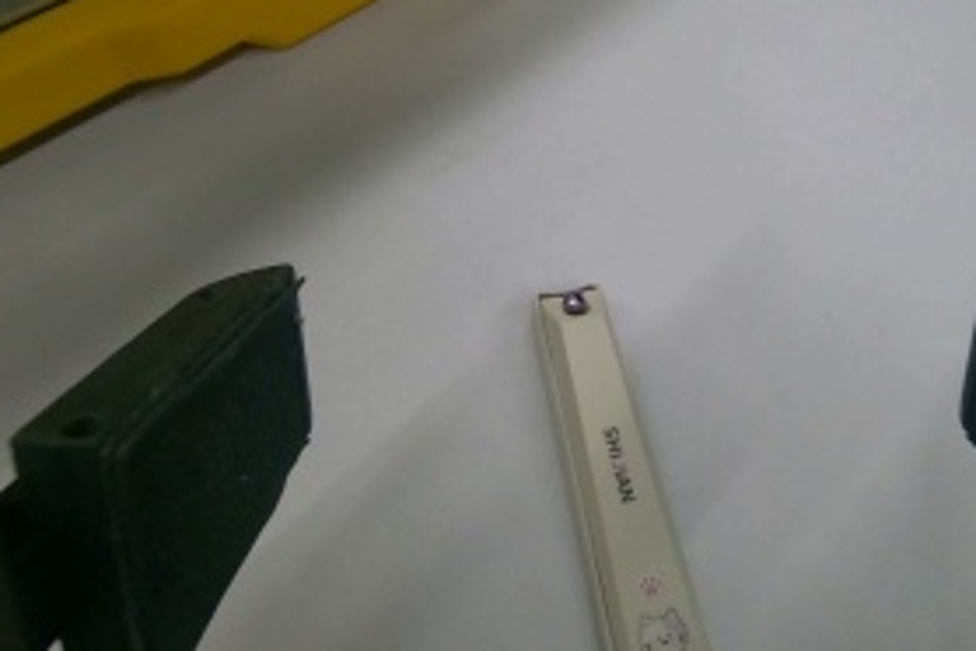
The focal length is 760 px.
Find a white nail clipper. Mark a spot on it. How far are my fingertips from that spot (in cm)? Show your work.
Where the fingertips would meet: pixel (621, 306), depth ≈ 11.4 cm
White nail clipper: pixel (652, 628), depth ≈ 10.7 cm
Ahead = object depth − fingertip depth = 10.7 − 11.4 = -0.7 cm
Right of the fingertips ≈ 0.4 cm
Down from the fingertips ≈ 4.5 cm
Straight-line distance = √(ahead² + right² + down²) = √((-0.7)² + 0.4² + 4.5²) = 4.6 cm
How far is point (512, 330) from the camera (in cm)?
14.2
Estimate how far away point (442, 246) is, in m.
0.15
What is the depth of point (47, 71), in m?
0.14
